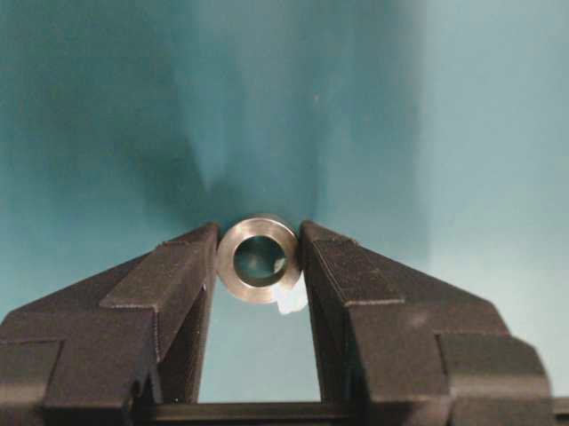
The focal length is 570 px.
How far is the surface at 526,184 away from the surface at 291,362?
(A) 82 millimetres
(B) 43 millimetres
(A) 82 millimetres
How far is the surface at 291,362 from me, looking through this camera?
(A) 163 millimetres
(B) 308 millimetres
(A) 163 millimetres
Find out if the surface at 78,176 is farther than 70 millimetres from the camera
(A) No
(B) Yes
(B) Yes
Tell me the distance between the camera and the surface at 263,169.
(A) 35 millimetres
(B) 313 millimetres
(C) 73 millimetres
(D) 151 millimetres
(D) 151 millimetres
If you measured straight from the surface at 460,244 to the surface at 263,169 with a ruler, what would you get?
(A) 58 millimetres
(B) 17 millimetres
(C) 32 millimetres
(A) 58 millimetres
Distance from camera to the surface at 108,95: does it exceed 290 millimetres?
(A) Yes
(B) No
(B) No
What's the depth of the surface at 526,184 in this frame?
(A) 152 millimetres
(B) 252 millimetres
(A) 152 millimetres
